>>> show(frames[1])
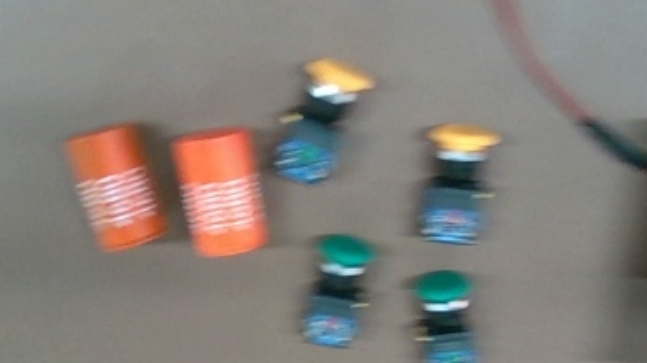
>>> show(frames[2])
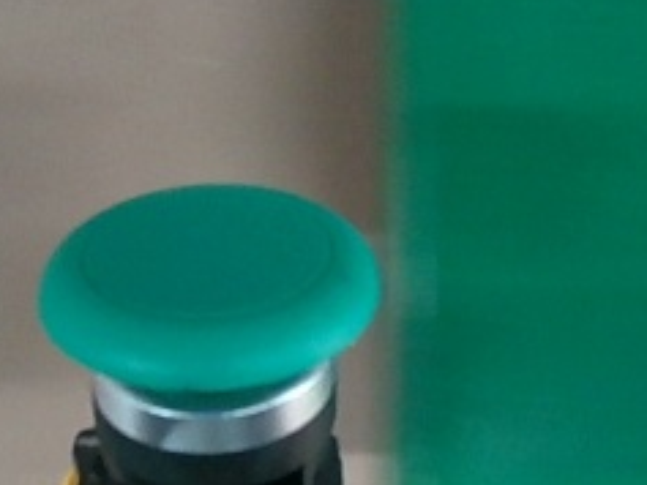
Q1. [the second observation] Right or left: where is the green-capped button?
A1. left

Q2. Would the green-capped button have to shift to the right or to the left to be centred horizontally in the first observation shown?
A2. left

